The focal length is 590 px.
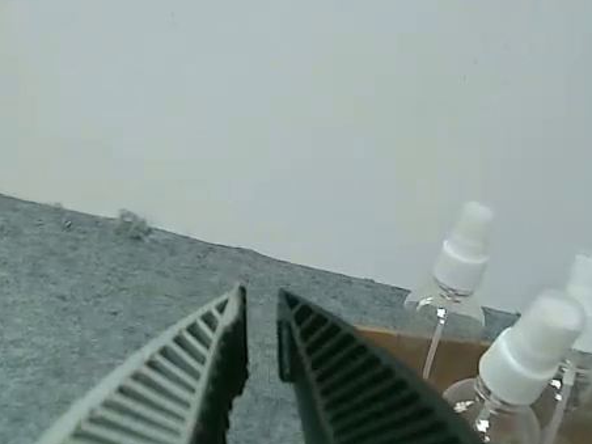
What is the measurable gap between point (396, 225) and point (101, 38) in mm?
323

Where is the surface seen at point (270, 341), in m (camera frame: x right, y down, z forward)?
(-0.019, 0.091, 0.455)

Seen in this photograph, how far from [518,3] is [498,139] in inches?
4.45

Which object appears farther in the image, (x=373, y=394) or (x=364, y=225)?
(x=364, y=225)

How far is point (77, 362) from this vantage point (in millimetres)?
394

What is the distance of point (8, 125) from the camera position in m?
0.594

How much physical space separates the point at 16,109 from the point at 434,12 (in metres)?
0.405

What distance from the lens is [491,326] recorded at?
55.2 centimetres

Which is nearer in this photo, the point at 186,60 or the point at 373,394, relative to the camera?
the point at 373,394

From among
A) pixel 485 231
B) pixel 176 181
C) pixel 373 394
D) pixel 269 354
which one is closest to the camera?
pixel 373 394

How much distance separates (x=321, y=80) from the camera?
0.517 m

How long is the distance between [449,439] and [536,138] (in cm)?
46.8

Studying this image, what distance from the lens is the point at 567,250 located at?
0.545 metres

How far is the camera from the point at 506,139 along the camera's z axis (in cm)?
50.7

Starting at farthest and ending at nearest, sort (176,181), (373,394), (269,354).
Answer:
(176,181) → (269,354) → (373,394)

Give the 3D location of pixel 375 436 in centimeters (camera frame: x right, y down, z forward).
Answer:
(1.2, 3.1, 8.7)

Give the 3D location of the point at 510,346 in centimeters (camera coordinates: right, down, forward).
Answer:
(8.0, 4.7, 22.1)

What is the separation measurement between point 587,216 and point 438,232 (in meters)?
0.131

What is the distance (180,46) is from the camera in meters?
0.526

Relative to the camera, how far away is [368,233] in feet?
1.906

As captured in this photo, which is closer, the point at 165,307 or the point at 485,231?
the point at 485,231

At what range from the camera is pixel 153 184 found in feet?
1.956

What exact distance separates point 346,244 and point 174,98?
217 millimetres
